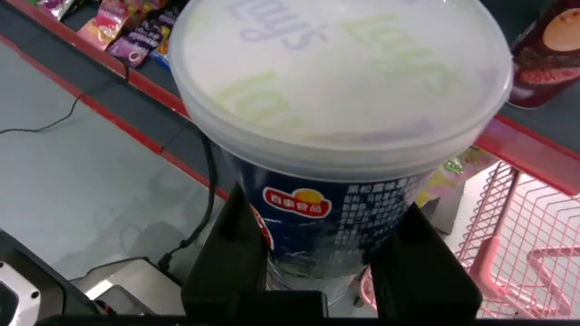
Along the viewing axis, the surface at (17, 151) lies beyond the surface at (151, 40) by 39.3 centimetres.
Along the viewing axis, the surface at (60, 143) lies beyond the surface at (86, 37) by 39.7 centimetres.
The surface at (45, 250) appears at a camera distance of 109.7 centimetres.
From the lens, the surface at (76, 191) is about 117.5 centimetres away.
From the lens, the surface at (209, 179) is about 111.3 centimetres away.
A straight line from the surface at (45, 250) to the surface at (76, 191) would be 23.2 centimetres long.
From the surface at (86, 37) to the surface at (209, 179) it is 57.6 centimetres.
